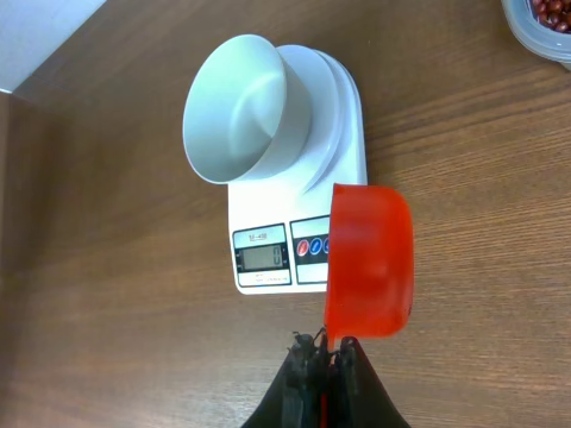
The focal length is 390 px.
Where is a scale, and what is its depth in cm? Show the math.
Position in the image: (280, 206)
Endpoints: (258, 293), (340, 65)
Size in pixels = √((340 - 258)² + (293 - 65)²) = 242 px
True size ≈ 21.8 cm
Depth = focal length × true size / size in pixels = 390 × 21.8 / 242 = 35.1 cm
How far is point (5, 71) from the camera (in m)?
0.814
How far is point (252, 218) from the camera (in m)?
0.368
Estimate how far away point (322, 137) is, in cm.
31.1
